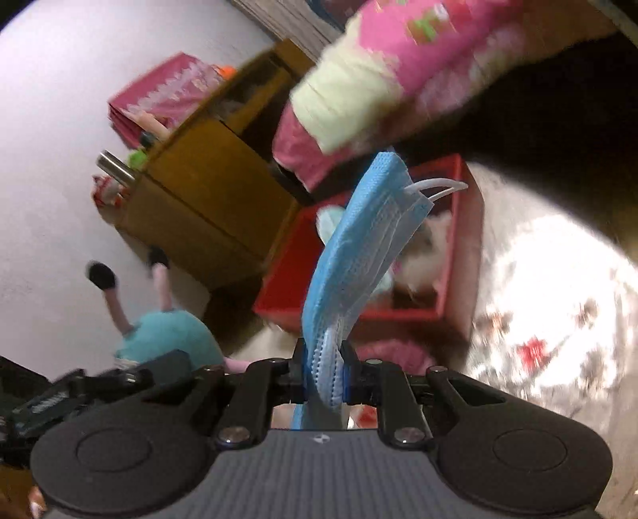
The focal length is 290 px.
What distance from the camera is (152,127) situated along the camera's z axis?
87.9 centimetres

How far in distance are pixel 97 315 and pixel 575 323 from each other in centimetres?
124.2

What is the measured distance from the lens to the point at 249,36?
187.1 cm

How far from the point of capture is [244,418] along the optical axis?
0.061 meters

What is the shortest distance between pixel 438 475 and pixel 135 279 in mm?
1221

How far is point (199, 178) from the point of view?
812mm

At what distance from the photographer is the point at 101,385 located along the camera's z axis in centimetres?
12.3

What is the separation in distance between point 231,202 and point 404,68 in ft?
2.271

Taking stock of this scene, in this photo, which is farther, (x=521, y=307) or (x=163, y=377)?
(x=521, y=307)

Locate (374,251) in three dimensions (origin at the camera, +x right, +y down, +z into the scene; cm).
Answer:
(2.0, -1.0, 11.0)

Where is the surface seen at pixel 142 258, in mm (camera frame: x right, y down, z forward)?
(-721, -79, 1042)

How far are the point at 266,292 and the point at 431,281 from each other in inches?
9.54

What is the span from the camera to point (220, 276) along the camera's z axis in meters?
1.117

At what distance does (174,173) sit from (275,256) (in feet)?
1.376

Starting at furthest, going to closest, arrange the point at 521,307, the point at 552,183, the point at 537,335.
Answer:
the point at 552,183
the point at 521,307
the point at 537,335

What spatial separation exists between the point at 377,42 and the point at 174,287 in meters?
1.119

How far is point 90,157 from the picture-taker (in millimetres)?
907

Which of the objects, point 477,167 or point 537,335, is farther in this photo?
point 477,167

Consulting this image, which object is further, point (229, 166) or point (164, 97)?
point (164, 97)

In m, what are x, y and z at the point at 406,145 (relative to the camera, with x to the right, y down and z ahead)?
(0.141, -0.218, 0.441)

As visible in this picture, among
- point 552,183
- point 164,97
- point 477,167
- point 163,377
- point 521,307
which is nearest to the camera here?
point 163,377

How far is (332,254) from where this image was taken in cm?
10.6

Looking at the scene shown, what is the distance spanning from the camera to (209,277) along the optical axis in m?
1.146
